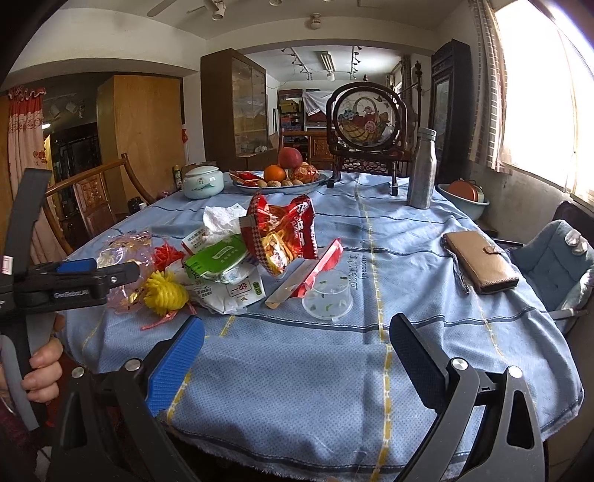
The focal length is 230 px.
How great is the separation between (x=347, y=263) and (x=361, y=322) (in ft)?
0.365

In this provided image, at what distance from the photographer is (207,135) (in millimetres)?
2245

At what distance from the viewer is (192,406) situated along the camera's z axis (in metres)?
0.126

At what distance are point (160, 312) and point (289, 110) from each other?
18.409 ft

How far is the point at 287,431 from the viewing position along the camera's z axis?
4.48 inches

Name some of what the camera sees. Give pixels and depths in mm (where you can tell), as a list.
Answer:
- brown wallet (480,261): 263 mm
- red snack bag (283,231): 221 mm
- red strip wrapper (308,273): 238 mm
- fruit plate (285,180): 656 mm
- clear plastic cup (326,298)
- crumpled tissue (221,218): 283 mm

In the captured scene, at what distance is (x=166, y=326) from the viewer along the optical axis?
0.658 ft

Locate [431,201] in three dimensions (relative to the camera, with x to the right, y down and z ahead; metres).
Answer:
(0.374, -0.142, 0.550)

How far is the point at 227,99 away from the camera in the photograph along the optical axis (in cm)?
202.8

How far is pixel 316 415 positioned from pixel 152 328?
0.585 feet

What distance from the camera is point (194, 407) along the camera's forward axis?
12.5cm

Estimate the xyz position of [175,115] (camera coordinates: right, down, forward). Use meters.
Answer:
(-1.433, -1.602, 2.030)

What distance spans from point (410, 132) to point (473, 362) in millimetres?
2855

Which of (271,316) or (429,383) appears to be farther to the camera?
(271,316)

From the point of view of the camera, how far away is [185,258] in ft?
0.876

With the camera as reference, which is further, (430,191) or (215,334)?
(430,191)

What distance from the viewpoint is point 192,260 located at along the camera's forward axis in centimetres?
21.1

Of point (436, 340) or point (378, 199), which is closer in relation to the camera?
point (436, 340)
